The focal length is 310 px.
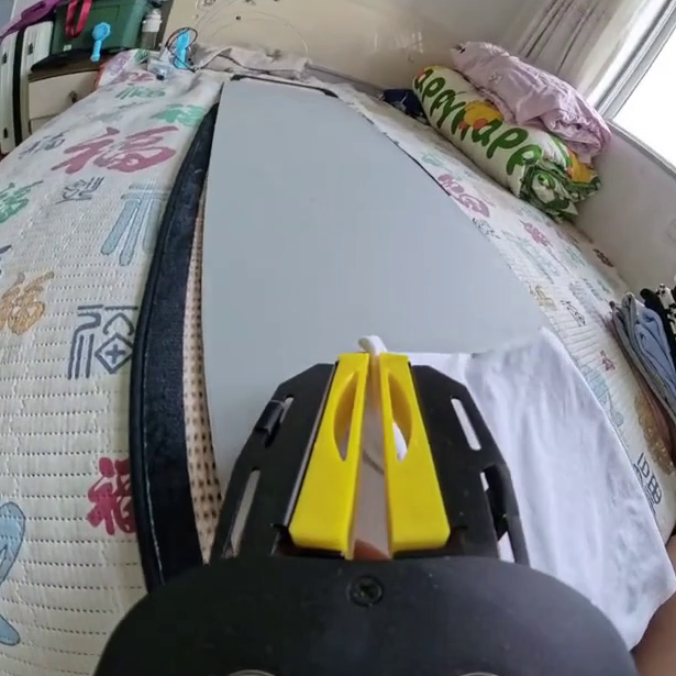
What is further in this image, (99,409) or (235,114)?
(235,114)

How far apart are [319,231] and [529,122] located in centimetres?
203.4

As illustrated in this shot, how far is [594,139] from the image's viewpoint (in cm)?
154.6

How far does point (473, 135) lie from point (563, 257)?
3.947 ft

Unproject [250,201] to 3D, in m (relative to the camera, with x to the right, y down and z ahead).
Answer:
(-0.186, -0.280, 0.598)

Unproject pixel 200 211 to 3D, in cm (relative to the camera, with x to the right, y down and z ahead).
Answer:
(-26.9, -24.3, 54.4)

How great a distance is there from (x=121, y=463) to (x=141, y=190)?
0.568 meters

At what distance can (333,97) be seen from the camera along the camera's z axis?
67.19 inches

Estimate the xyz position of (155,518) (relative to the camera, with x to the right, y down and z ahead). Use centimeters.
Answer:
(-18.8, 17.6, 25.1)

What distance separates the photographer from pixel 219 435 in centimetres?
31.5

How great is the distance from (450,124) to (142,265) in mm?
2496

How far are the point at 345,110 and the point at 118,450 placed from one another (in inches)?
73.29

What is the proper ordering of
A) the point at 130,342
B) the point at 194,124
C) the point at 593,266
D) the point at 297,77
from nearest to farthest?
the point at 130,342
the point at 194,124
the point at 593,266
the point at 297,77

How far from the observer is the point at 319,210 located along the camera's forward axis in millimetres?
648

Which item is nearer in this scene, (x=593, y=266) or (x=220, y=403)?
(x=220, y=403)

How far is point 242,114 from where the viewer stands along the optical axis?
97.0 centimetres

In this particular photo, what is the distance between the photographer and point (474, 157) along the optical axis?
1876 mm

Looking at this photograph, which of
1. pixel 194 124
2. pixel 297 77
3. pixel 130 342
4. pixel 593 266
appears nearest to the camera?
pixel 130 342

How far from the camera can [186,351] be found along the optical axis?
0.369 meters

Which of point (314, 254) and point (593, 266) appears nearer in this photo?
point (314, 254)

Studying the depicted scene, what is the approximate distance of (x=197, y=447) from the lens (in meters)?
0.306

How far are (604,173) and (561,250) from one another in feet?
4.475

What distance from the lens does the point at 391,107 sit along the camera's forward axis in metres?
2.275
